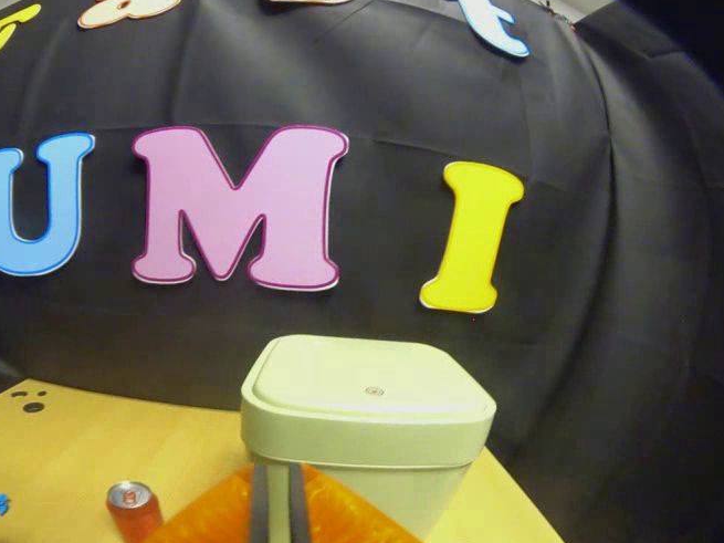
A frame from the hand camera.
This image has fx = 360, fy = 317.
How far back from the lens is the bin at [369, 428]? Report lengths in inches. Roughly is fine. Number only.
9

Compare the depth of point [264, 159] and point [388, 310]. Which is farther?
point [388, 310]

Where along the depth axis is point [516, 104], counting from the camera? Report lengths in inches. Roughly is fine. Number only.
24

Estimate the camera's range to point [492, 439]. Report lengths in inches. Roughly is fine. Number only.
30

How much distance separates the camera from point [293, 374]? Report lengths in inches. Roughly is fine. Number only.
11

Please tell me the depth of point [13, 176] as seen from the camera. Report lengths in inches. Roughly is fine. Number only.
15

